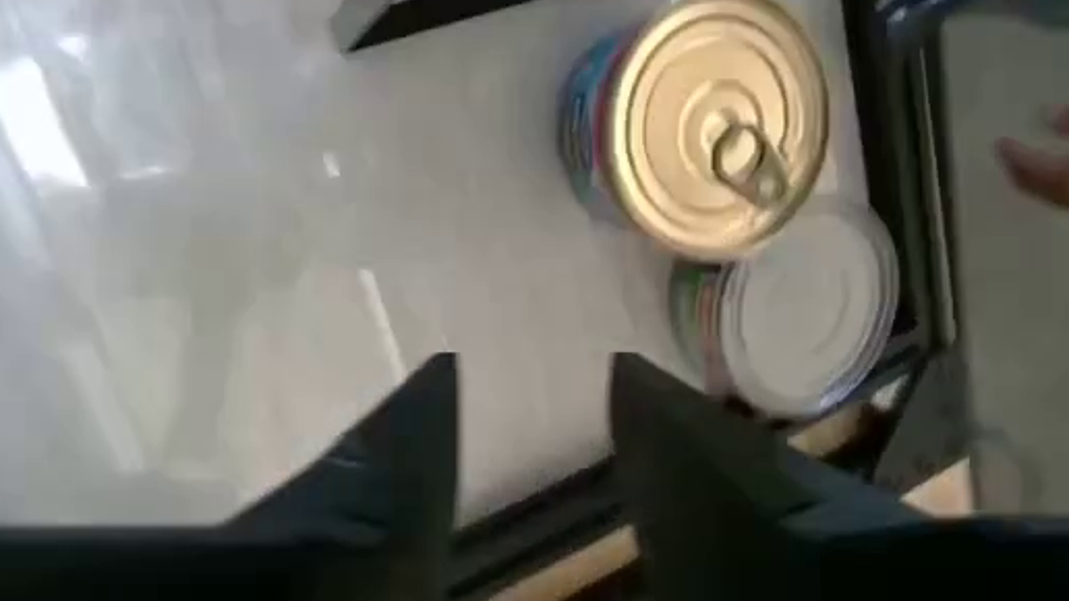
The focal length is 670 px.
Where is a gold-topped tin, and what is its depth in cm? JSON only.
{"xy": [717, 133], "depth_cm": 22.2}
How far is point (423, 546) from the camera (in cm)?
6.5
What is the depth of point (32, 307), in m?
0.205
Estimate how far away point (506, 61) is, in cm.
24.1
